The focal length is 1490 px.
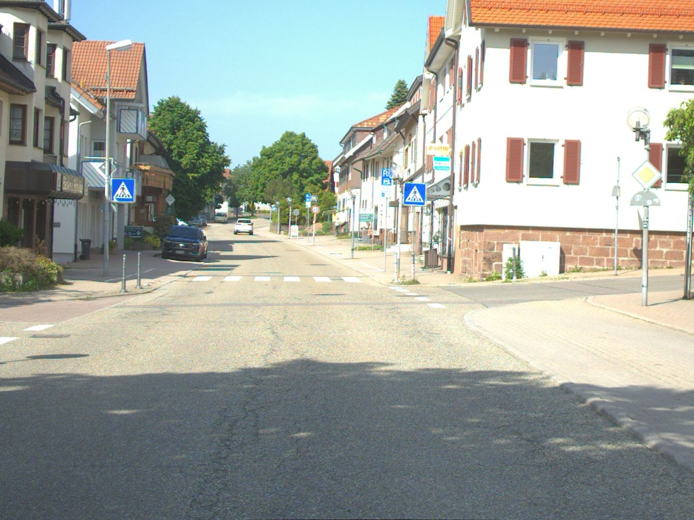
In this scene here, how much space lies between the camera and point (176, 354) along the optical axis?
18105 millimetres

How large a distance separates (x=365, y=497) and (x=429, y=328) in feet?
47.7

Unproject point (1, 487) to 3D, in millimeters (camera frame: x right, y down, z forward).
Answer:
(-2048, 1340, 8829)

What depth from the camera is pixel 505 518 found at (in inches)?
316

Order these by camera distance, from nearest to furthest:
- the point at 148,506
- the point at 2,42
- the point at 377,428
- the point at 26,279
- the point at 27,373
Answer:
1. the point at 148,506
2. the point at 377,428
3. the point at 27,373
4. the point at 26,279
5. the point at 2,42

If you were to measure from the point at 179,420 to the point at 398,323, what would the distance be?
12.4 meters

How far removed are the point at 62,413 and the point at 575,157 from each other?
106ft

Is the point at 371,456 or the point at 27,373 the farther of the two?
the point at 27,373

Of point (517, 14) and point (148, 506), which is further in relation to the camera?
point (517, 14)

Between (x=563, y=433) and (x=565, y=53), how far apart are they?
37113mm

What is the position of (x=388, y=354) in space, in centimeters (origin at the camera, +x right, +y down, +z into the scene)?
(50, 115, 1813)

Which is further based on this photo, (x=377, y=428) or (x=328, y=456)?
(x=377, y=428)

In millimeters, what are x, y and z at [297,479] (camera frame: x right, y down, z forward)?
(-306, 1361, 9272)

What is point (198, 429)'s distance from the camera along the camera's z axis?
11.4m

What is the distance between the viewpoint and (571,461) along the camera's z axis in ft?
33.0

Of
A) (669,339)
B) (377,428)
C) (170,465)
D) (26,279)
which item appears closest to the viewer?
(170,465)

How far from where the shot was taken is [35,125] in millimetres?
50077

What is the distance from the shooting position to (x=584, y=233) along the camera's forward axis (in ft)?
142

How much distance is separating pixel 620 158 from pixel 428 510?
118 ft

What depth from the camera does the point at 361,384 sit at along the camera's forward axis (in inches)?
582

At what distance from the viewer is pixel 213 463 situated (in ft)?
32.3

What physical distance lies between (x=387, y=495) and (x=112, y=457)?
220 cm

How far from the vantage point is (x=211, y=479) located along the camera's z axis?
922cm
